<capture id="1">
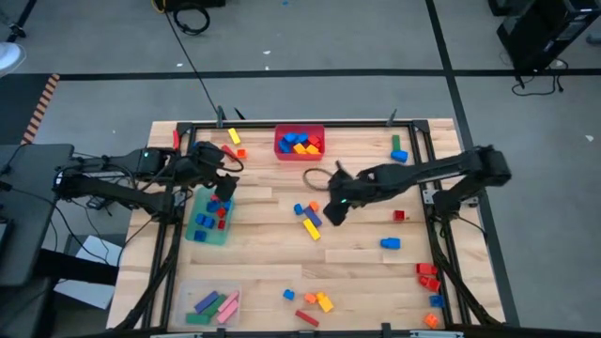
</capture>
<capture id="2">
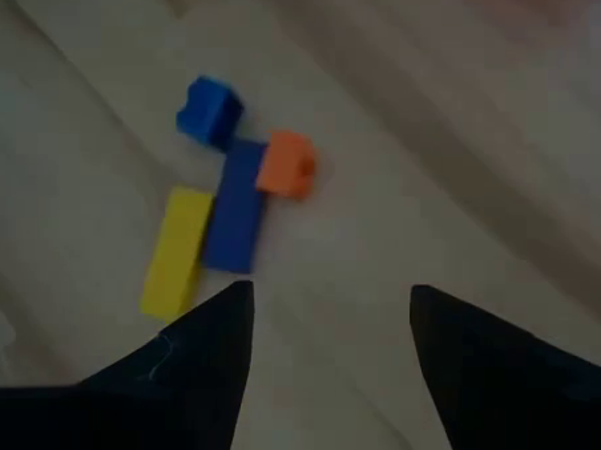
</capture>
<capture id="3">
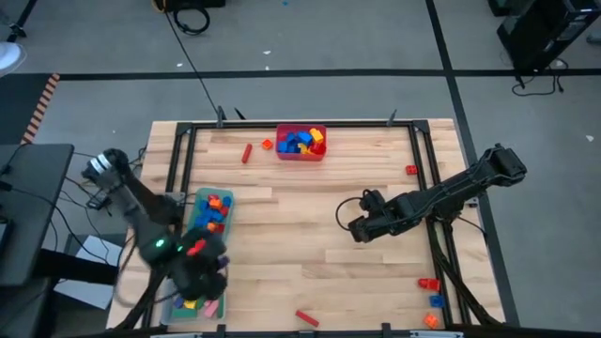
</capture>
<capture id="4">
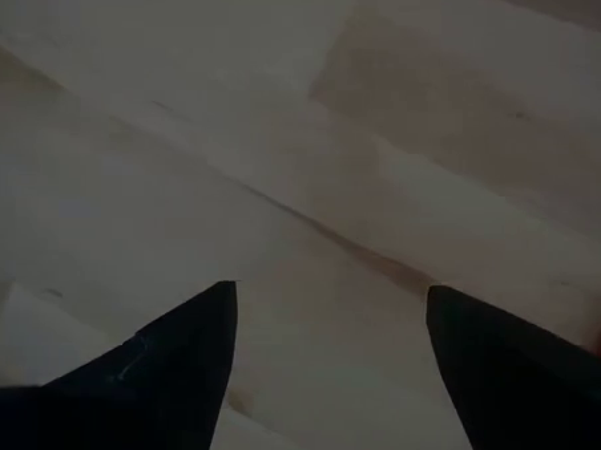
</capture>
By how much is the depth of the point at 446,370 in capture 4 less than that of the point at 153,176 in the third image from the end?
168 mm

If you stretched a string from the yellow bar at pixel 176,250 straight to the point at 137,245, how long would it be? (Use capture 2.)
Approx. 34 mm

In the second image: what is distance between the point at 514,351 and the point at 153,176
Approx. 237 mm

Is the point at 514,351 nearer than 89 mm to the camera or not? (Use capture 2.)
Yes

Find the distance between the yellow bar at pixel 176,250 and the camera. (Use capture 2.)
Approx. 244 mm

